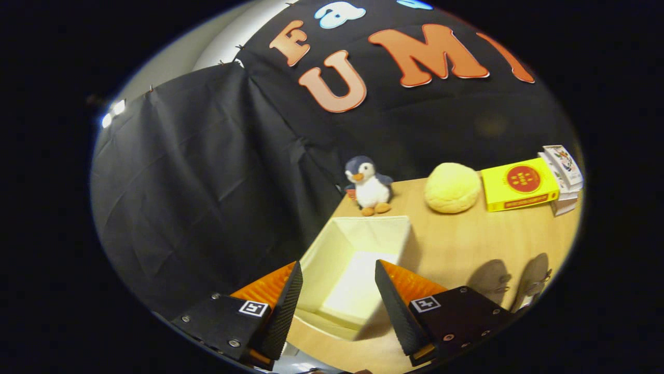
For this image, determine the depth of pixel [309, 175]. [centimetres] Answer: 99.7 cm
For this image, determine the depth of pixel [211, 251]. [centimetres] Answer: 57.8 cm
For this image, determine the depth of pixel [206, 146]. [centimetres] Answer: 63.5 cm
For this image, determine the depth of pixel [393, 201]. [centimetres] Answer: 59.7 cm
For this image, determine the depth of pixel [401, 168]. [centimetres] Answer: 75.4 cm
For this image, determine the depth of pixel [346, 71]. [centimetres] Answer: 52.2 cm
